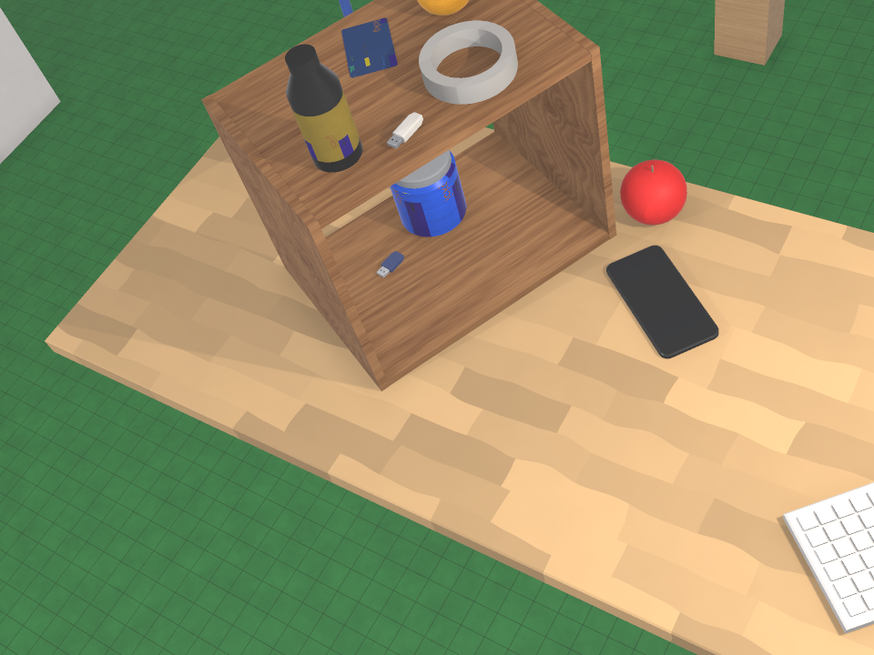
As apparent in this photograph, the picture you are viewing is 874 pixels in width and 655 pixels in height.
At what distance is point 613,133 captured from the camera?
268.8 centimetres

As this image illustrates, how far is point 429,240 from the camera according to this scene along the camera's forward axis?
1.408 m

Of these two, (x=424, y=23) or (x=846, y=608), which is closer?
(x=846, y=608)

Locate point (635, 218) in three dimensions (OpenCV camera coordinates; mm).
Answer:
(250, -137, 1344)

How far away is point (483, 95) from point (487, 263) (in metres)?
0.308

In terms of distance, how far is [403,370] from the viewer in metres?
1.297

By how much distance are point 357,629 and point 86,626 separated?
57.6 cm

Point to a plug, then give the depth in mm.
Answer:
[405, 129], 1091 mm

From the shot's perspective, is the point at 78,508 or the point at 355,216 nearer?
the point at 355,216

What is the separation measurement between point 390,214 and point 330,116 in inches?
16.59

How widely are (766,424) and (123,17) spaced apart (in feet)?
9.250

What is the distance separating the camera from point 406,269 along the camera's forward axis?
138.7cm

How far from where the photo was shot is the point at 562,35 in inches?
44.97

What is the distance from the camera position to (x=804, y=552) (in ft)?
3.518

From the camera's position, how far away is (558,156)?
135.3 centimetres

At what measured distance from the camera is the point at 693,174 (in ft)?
8.399

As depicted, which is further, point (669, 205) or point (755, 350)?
point (669, 205)

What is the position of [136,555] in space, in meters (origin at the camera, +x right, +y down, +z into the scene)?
(-0.636, 0.482, 2.255)
